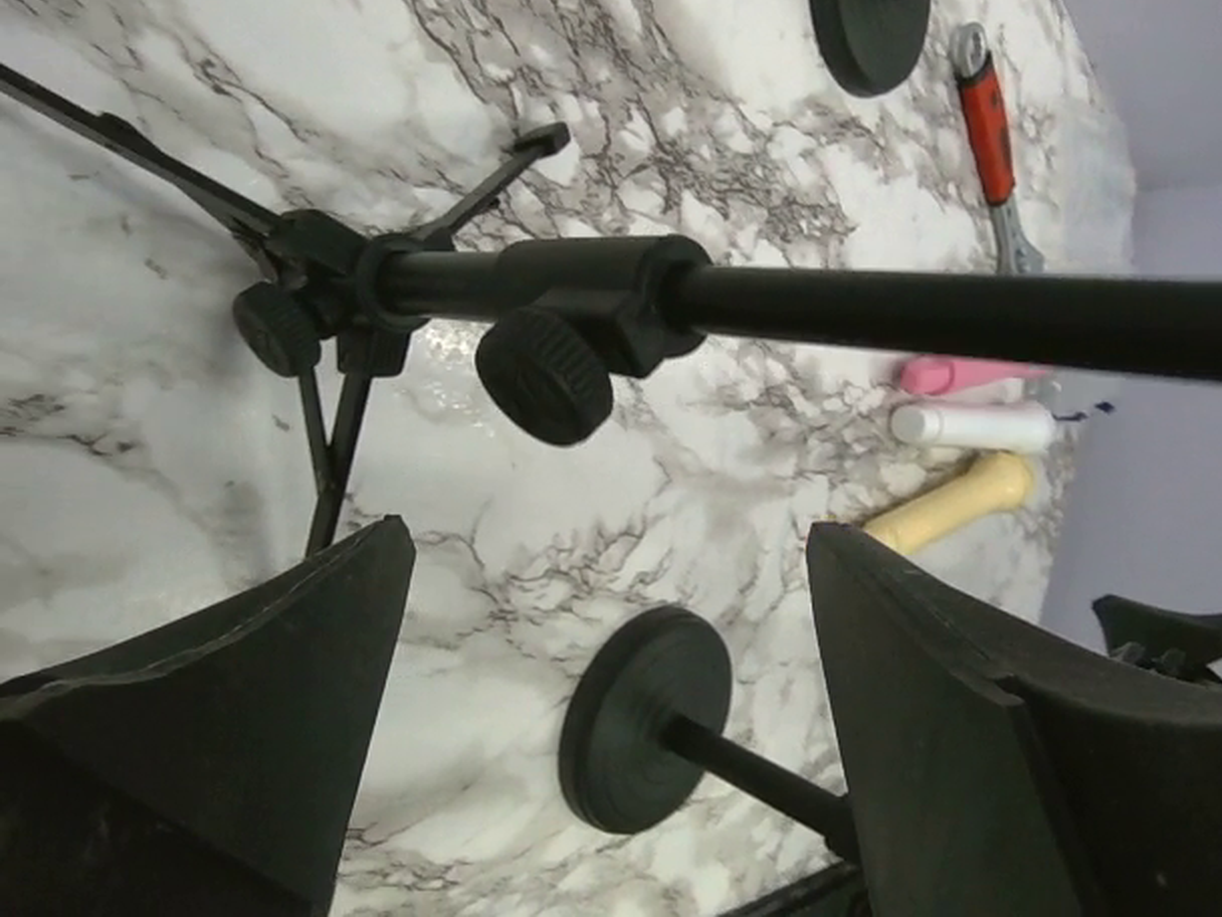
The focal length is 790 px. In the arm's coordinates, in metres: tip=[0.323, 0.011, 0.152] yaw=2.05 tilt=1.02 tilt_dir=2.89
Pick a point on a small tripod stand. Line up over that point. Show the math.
Small tripod stand: at (322, 302)
Spot straight below the gripper: (323, 458)
Offset right in the image ≈ -0.016 m
Offset up in the image ≈ 0.045 m
Image right, in the arm's axes = (cos(yaw), sin(yaw)) = (cos(2.05), sin(2.05)) = (-0.461, 0.887)
Image up, in the arm's axes = (-sin(yaw), cos(yaw)) = (-0.887, -0.461)
Move = offset right · image right + offset up · image up = -0.016 · (-0.461, 0.887) + 0.045 · (-0.887, -0.461) = (-0.033, -0.035) m
New position = tip + move = (0.323, 0.011) + (-0.033, -0.035) = (0.290, -0.024) m
Distance to move = √((-0.033)² + (-0.035)²) = 0.048 m
Lined up to begin with (within 0.02 m)? 0.048 ≥ 0.02, so no
